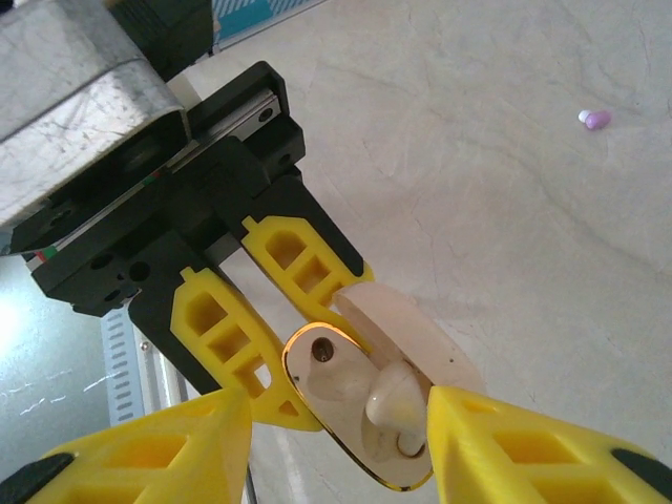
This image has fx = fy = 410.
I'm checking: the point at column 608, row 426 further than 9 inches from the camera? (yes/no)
Yes.
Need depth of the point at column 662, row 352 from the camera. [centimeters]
32.8
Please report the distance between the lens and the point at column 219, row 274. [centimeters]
12.9
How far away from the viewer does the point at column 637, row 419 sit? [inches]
12.5
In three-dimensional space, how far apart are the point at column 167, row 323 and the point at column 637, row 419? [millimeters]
365
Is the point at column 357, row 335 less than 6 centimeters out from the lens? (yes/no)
No.
